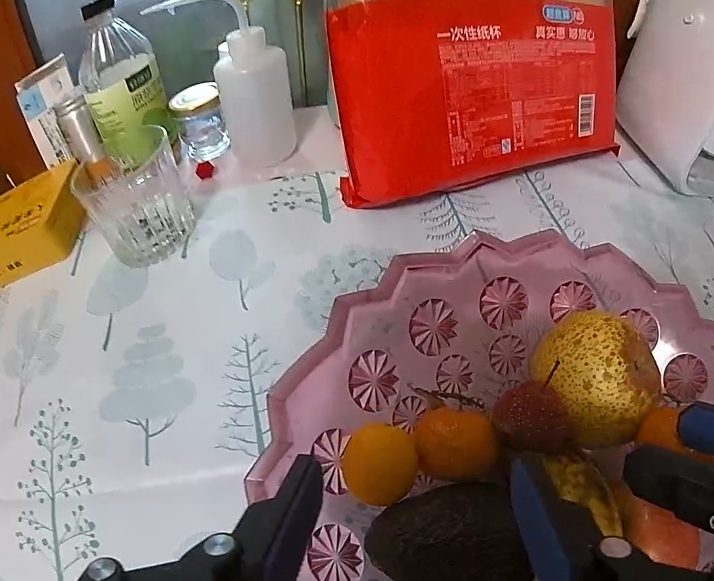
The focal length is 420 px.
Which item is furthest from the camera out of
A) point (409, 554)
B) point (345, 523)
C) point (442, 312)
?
point (442, 312)

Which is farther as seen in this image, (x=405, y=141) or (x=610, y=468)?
(x=405, y=141)

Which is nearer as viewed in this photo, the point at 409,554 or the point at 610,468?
the point at 409,554

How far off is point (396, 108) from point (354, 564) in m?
0.27

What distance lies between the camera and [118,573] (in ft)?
0.20

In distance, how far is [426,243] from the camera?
0.31 m

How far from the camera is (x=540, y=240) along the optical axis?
0.699 feet

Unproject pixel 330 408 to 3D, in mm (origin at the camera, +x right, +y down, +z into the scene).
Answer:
(-12, 52, 181)

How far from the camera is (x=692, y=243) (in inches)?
12.23

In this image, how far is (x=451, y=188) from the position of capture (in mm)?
343

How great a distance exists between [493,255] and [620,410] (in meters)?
0.10

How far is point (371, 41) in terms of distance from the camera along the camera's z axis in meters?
0.24

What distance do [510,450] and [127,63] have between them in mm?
414

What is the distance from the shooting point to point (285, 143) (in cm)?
37.1

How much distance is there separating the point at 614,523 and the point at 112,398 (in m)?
0.30

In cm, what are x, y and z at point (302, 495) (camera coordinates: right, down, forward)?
(-1.4, 4.8, 9.2)

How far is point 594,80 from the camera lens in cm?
30.6

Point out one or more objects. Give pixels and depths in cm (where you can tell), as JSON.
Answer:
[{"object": "pink glass fruit plate", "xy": [427, 278]}, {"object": "glass tumbler", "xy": [138, 202]}, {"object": "yellow pear", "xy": [594, 374], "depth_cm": 16.3}, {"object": "lychee", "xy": [528, 417], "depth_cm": 16.3}, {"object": "spotted banana", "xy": [589, 492], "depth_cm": 14.2}, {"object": "dark avocado", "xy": [453, 541], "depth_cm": 13.6}]
